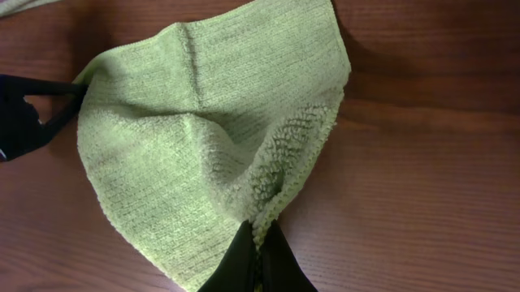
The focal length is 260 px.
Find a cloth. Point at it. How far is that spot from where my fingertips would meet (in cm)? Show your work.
Where the fingertips would meet: at (257, 241), depth ~ 9.5 cm
Cloth: at (214, 97), depth ~ 25.2 cm
Forward = object depth - fingertip depth = 25.2 - 9.5 = 15.7 cm
Right of the fingertips ~ -4.1 cm
Down from the fingertips ~ -8.0 cm
Total distance = sqrt(forward**2 + right**2 + down**2) = sqrt(15.7**2 + (-4.1)**2 + (-8.0)**2) = 18.1 cm
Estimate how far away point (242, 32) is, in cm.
25.3
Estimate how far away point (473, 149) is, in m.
0.20
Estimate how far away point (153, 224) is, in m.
0.25
